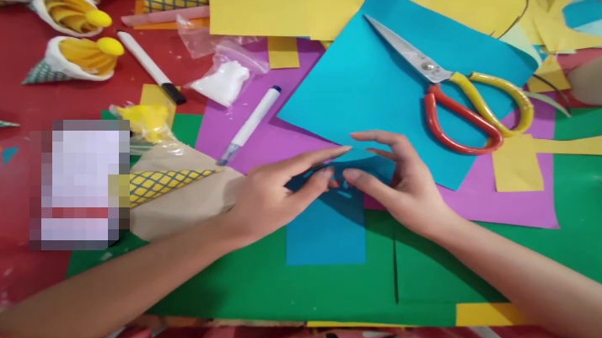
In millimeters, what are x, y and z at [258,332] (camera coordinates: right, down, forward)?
(-39, 204, 262)

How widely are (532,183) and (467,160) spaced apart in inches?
2.86

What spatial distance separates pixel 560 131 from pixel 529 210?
121mm

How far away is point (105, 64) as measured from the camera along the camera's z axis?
281 millimetres

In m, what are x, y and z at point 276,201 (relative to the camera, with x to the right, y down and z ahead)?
(-0.018, 0.033, 0.209)

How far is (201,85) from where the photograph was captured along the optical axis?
26.9 cm

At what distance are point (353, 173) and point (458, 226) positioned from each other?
0.347 ft

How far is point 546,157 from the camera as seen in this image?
0.856 feet

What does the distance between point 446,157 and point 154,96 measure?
12.73 inches

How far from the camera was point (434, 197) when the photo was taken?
0.21m

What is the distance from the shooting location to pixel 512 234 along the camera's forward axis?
0.25m

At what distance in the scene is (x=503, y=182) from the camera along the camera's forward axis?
26.0 centimetres

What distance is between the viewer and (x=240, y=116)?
0.937ft

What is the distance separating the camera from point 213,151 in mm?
285

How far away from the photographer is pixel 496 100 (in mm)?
268

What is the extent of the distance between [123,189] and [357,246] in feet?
0.77

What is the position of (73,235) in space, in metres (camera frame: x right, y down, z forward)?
(-0.213, 0.082, 0.270)

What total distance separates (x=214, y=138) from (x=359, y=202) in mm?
176
